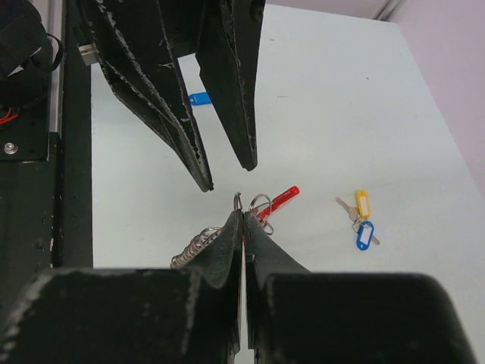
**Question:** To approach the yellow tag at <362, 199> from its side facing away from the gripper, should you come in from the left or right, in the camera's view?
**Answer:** right

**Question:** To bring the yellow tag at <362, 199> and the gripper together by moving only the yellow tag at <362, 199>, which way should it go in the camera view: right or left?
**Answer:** left

